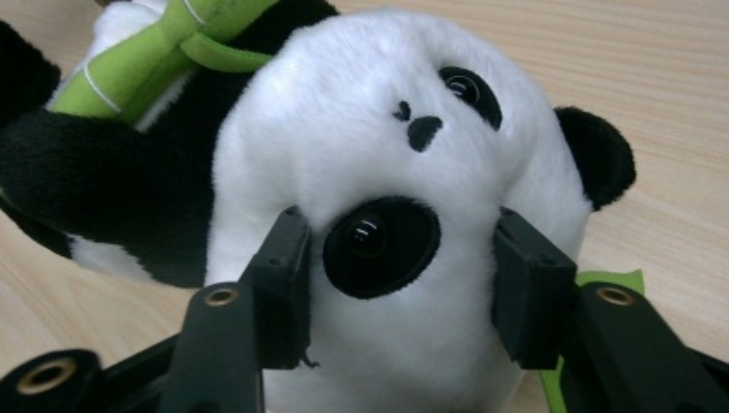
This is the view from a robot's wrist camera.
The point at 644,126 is 0.0 centimetres above the tabletop.
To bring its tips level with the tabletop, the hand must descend 6.6 centimetres.
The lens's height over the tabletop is 16.6 centimetres.
